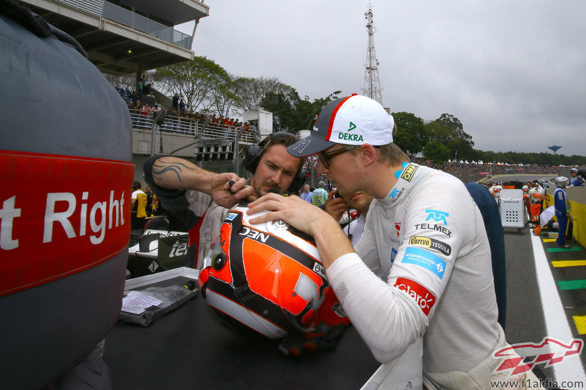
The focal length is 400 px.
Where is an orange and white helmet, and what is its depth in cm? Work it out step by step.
Position in the image: (263, 276)
Opposite edges: (219, 236), (311, 329)
Apparent size = √((311 − 219)² + (329 − 236)²) = 131 px
Physical size ≈ 27.1 cm
Depth = focal length × physical size ÷ apparent size = 400 × 27.1 ÷ 131 = 82.7 cm
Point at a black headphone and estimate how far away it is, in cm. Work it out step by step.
Position in the image: (258, 153)
Opposite edges: (248, 146), (304, 183)
Apparent size = √((304 − 248)² + (183 − 146)²) = 67 px
Physical size ≈ 23.2 cm
Depth = focal length × physical size ÷ apparent size = 400 × 23.2 ÷ 67 = 138.5 cm
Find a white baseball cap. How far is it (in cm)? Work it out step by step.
Position in the image: (347, 126)
Opposite edges: (286, 149), (391, 115)
Apparent size = √((391 − 286)² + (149 − 115)²) = 110 px
Physical size ≈ 25.7 cm
Depth = focal length × physical size ÷ apparent size = 400 × 25.7 ÷ 110 = 93.5 cm
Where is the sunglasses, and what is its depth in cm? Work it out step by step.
Position in the image: (331, 154)
Opposite edges: (320, 160), (354, 146)
Apparent size = √((354 − 320)² + (160 − 146)²) = 37 px
Physical size ≈ 9.1 cm
Depth = focal length × physical size ÷ apparent size = 400 × 9.1 ÷ 37 = 98.4 cm
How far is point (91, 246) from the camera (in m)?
0.604
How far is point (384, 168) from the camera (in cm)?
96.6
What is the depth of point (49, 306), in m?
0.543
